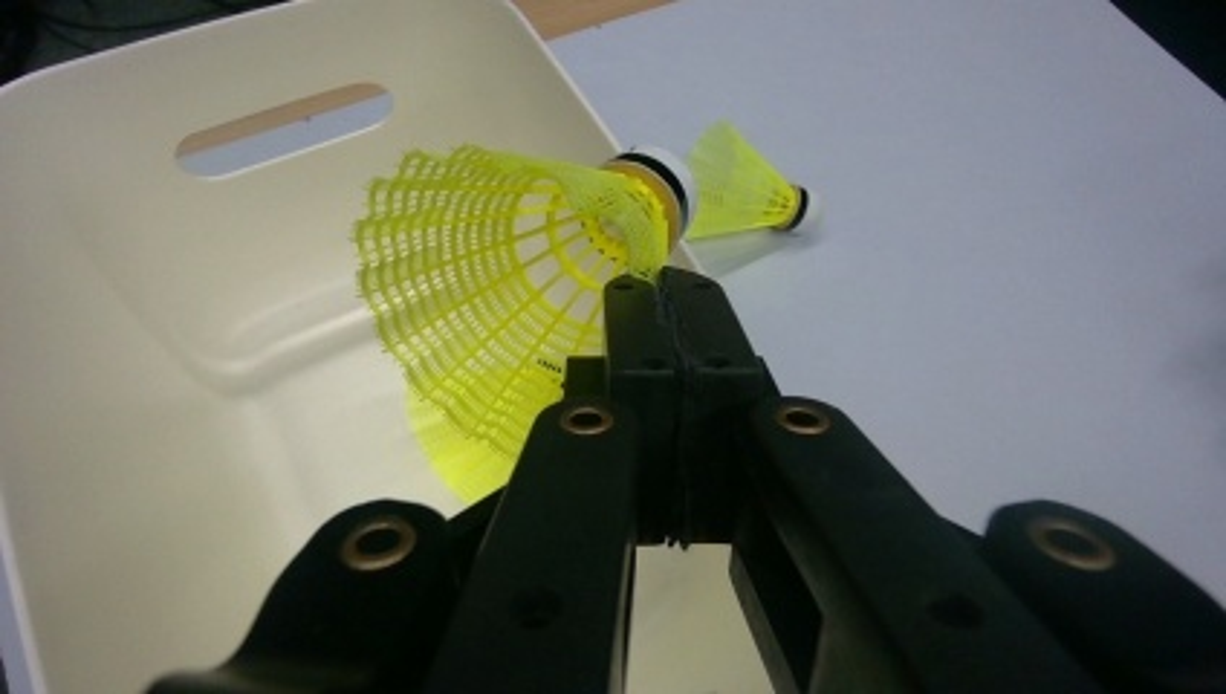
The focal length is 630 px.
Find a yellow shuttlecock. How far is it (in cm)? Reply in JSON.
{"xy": [750, 198], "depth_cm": 33.5}
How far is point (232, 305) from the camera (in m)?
0.30
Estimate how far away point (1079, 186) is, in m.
0.42
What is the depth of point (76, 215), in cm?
22.4
